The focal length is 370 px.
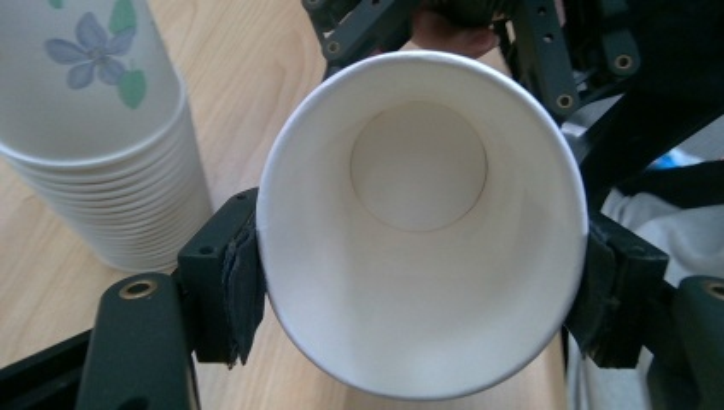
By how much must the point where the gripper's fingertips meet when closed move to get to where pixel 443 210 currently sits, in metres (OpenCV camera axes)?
(0.019, 0.000, 0.022)

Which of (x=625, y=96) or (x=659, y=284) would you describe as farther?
(x=625, y=96)

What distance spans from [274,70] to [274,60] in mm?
14

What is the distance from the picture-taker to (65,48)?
0.349 feet

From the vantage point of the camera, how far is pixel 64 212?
16.3cm

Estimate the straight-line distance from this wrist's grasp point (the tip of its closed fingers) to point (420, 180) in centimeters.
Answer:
2.3

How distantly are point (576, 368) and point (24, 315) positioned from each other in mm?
319

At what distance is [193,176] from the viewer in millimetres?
188

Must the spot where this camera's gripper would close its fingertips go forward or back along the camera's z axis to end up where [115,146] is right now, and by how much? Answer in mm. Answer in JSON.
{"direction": "forward", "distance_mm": 23}

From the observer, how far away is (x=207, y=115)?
0.941 feet

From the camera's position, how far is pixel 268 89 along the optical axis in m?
0.314

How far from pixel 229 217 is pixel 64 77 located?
8.0 centimetres

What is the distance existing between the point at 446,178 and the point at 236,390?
0.159 metres

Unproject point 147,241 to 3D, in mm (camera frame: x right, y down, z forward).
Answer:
(-111, 19, 191)

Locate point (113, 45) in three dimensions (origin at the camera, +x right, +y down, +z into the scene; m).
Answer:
(-0.078, -0.050, 0.115)

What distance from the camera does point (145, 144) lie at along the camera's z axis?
144mm

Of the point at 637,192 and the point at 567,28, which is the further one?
the point at 637,192

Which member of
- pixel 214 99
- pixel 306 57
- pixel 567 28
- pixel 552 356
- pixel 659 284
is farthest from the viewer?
pixel 306 57

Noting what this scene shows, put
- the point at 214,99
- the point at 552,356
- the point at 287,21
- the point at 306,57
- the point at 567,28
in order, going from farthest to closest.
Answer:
1. the point at 287,21
2. the point at 306,57
3. the point at 214,99
4. the point at 552,356
5. the point at 567,28

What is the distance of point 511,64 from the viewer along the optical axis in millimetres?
141

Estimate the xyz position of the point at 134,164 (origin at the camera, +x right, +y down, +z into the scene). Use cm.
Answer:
(-9.0, -1.6, 14.6)

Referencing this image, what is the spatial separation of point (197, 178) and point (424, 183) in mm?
125

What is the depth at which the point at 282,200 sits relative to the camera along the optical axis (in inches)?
3.41

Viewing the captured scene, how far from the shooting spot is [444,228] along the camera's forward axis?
13.6cm

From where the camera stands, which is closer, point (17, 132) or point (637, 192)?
point (17, 132)

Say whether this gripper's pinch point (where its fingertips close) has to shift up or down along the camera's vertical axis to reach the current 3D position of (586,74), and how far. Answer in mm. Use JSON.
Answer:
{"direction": "up", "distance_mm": 48}
